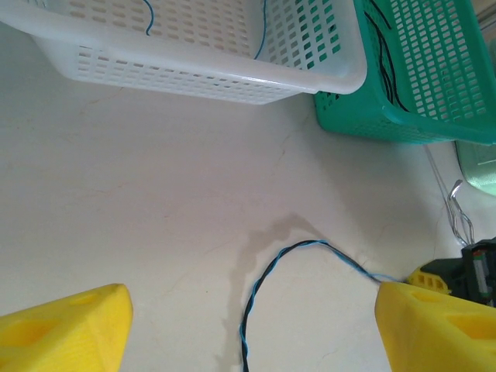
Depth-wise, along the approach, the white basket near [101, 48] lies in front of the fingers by 94 mm.
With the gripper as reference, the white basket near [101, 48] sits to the left.
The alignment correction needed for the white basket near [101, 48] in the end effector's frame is 75 mm to the left and 68 mm up.
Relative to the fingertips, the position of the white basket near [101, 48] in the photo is higher.
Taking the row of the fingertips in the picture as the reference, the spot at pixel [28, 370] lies below it.
